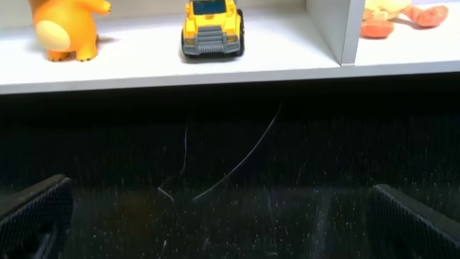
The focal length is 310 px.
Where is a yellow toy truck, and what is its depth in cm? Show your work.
Location: (212, 30)
Endpoints: (187, 15), (242, 15)
Apparent size = 242 − 187 = 55 px
Physical size ≈ 5.6 cm
Distance = focal length × physical size ÷ apparent size = 310 × 5.6 ÷ 55 = 31.6 cm
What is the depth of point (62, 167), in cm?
34.5
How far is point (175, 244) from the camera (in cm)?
25.2
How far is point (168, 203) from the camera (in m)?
0.288
